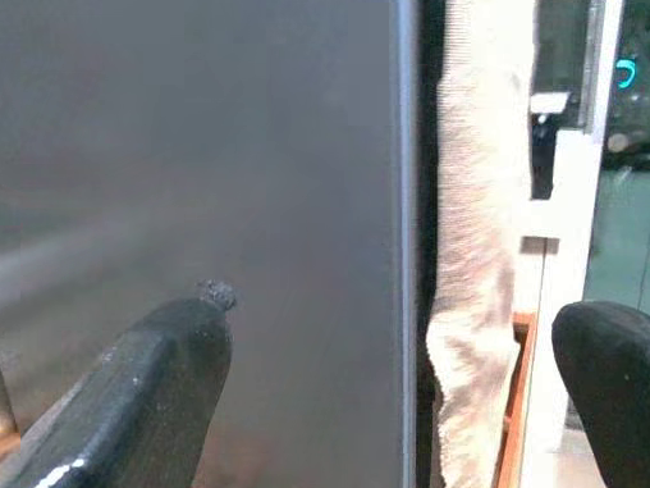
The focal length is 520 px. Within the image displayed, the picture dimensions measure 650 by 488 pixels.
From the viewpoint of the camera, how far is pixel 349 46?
27.1 cm

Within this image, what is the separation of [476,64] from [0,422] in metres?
0.505

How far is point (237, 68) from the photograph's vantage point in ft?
0.979

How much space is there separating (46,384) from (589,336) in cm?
47.1

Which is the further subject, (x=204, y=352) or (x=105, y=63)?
(x=105, y=63)

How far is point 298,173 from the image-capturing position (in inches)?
11.87

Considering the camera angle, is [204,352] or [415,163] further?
[415,163]

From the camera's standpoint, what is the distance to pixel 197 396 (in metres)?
0.081

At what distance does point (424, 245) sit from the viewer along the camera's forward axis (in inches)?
11.78

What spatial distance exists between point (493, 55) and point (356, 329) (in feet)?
0.559

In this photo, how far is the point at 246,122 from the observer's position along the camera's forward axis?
305mm

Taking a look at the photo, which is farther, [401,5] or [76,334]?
[76,334]

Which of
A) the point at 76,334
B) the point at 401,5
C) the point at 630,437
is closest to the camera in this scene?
the point at 630,437

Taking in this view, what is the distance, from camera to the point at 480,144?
11.22 inches

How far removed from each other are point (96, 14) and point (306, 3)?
136 mm

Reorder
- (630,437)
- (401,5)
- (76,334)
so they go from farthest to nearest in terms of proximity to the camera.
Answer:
(76,334) > (401,5) > (630,437)

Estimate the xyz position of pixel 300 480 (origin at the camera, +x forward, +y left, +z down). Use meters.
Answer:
(0.369, 0.018, 0.169)

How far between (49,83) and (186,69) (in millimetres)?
108

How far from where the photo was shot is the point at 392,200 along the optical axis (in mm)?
286

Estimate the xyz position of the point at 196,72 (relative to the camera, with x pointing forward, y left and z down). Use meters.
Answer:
(0.309, 0.073, -0.097)

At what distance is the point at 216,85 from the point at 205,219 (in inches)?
3.21

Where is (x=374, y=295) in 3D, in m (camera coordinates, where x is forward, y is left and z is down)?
(0.303, -0.029, 0.030)

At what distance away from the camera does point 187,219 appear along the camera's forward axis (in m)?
0.342
